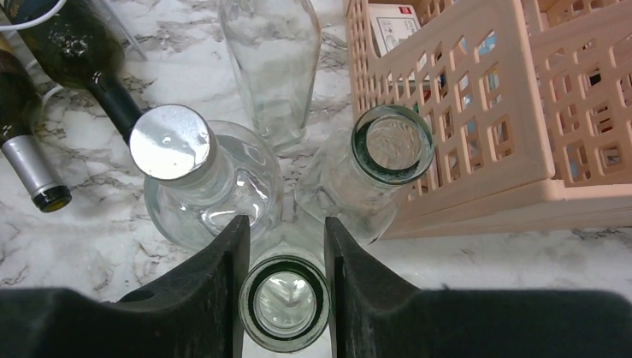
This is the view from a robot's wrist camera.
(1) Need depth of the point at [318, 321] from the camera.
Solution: 11.2 cm.
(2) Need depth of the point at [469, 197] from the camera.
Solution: 16.1 cm.
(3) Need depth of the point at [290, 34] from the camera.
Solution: 20.4 cm.
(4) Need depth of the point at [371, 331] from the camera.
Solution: 5.7 cm.
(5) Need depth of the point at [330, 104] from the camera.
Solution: 40.7 cm.
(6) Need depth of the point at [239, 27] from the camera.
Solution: 20.3 cm.
